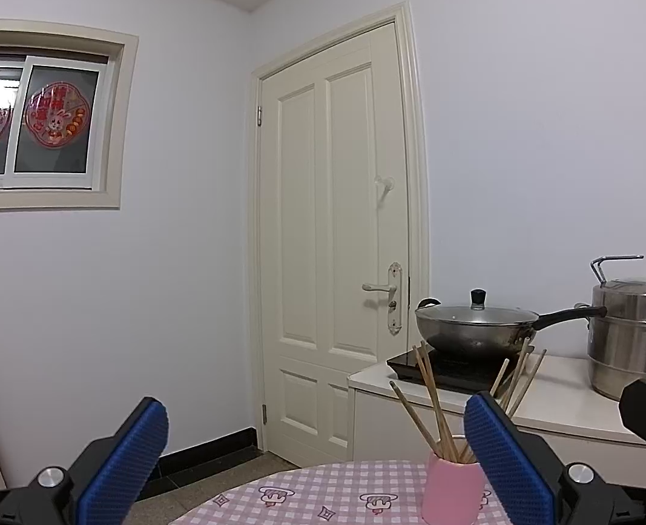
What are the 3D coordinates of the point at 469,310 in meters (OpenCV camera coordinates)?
(0.362, 0.115, 0.874)

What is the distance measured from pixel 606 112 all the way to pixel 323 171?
1106 millimetres

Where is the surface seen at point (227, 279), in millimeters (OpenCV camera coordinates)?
(-467, 80, 1809)

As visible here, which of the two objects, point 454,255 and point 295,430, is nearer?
point 454,255

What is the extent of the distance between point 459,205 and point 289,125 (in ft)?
3.01

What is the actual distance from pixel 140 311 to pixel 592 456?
162.6 centimetres

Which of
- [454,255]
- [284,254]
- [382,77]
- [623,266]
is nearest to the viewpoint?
[623,266]

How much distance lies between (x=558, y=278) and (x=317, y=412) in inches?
45.30

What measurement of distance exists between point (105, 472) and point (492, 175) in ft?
3.91

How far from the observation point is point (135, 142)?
1462 mm

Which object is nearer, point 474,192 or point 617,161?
point 617,161

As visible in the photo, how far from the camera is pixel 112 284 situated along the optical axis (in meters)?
1.39

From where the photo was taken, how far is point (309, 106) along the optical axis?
5.226ft

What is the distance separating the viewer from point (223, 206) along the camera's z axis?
178.9 cm

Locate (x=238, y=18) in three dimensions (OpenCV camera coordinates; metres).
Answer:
(-0.479, -1.437, 1.820)

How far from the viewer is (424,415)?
695 millimetres

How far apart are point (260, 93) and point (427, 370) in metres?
1.79

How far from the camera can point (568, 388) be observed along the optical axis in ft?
2.19

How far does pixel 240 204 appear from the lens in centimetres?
186.3

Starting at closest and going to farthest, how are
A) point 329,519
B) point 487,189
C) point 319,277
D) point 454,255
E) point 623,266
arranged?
point 329,519 → point 623,266 → point 487,189 → point 454,255 → point 319,277

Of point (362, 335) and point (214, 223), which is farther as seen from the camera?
point (214, 223)

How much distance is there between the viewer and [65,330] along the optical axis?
1.23 metres

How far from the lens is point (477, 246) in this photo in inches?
43.35
